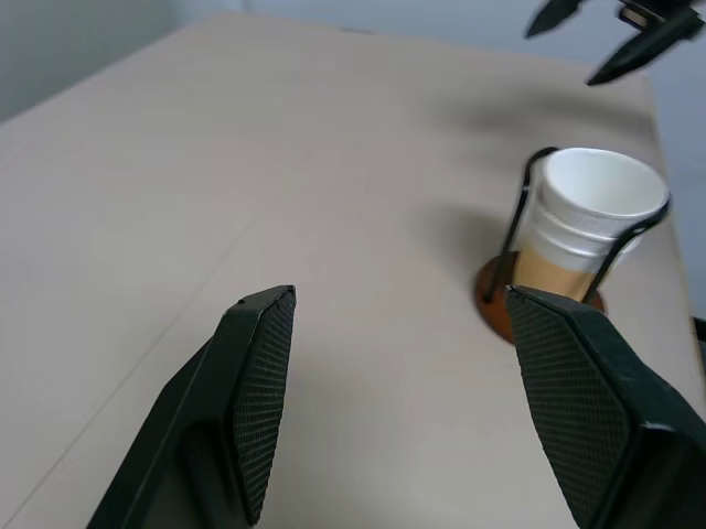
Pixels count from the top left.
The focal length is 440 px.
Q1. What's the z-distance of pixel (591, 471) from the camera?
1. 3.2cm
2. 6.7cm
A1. 2

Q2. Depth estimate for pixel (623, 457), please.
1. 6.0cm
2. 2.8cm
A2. 1

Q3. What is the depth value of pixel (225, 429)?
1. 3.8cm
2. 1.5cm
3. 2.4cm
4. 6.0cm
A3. 4

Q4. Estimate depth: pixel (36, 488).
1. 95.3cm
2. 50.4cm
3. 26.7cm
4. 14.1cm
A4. 3

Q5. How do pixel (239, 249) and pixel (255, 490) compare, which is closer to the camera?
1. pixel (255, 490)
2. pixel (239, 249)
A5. 1

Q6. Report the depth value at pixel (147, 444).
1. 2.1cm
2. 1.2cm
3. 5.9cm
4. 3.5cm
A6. 3

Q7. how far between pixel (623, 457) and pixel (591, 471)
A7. 0.9cm

